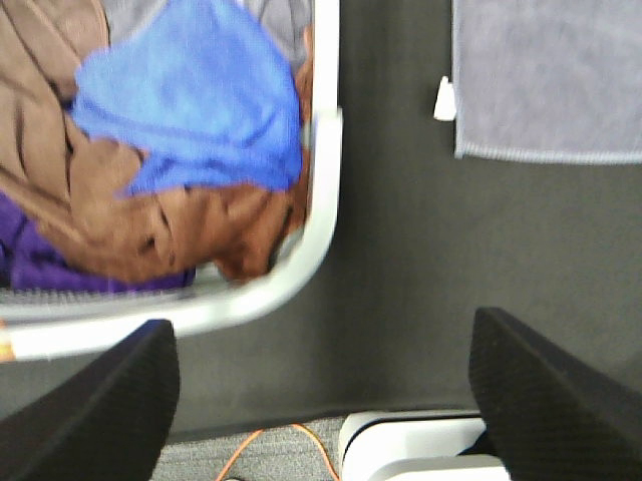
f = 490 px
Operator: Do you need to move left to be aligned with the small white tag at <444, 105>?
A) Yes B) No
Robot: B)
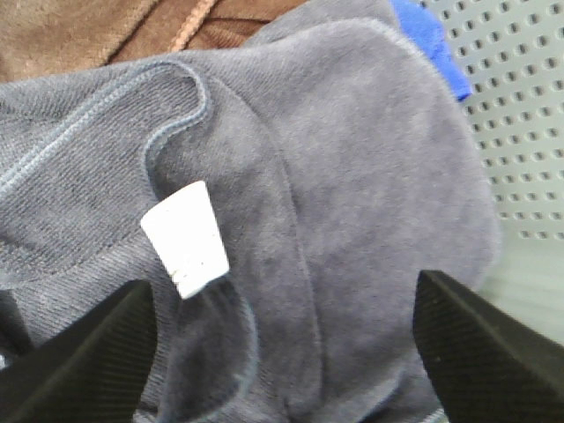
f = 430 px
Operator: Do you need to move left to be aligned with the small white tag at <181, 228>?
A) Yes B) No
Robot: A)
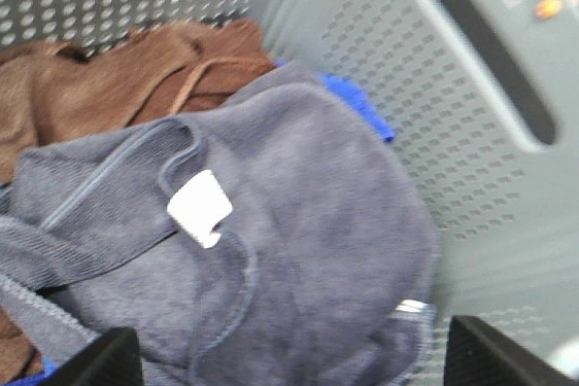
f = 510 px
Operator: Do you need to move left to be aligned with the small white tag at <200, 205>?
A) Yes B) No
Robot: A)
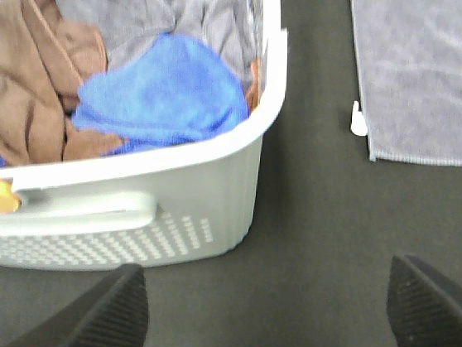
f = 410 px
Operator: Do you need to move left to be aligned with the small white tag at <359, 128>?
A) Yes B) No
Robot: B)
